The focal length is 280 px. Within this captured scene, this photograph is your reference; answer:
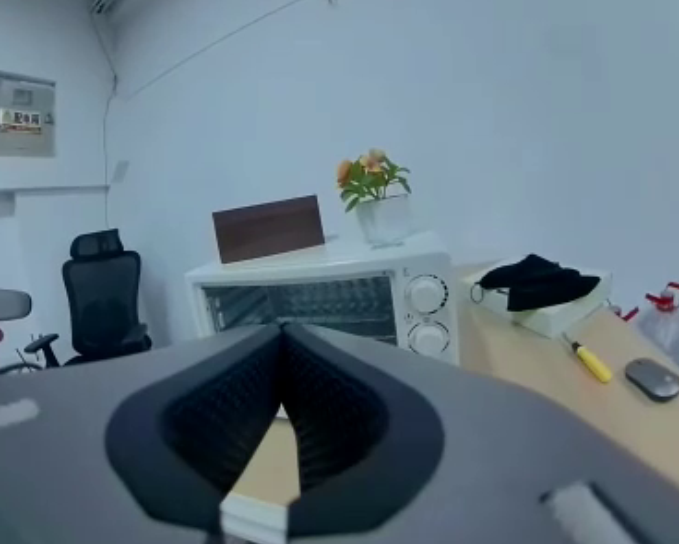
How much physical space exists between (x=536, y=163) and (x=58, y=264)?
257.9 cm

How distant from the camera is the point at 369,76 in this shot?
1.003 meters

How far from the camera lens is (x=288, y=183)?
124.7 cm

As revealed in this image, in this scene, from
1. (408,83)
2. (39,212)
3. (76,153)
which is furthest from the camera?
(76,153)

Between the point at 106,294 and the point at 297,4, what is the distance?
1.947 metres

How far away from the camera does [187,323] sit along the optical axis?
1732 millimetres

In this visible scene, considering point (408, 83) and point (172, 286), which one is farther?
point (172, 286)

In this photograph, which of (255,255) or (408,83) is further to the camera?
(408,83)

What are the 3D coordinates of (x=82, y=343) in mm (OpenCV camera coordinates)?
(-1435, 526, 1251)

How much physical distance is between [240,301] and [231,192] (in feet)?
3.212

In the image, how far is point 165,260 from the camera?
164.2 centimetres

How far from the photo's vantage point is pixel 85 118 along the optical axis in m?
1.244

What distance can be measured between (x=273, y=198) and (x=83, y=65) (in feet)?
6.133

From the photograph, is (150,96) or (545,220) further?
(150,96)

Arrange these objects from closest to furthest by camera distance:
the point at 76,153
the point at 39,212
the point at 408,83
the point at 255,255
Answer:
the point at 255,255, the point at 408,83, the point at 39,212, the point at 76,153

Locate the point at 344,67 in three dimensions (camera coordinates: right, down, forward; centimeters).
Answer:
(5.3, -88.5, 101.4)

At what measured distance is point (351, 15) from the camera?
3.034 ft

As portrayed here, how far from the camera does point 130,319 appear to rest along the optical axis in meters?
1.361

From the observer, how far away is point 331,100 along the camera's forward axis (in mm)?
1077

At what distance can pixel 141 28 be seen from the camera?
117.5 cm

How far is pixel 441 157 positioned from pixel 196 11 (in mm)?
1695

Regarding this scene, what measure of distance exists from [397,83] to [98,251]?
1.876 meters

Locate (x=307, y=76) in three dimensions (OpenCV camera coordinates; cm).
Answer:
(-12.3, -89.2, 106.8)
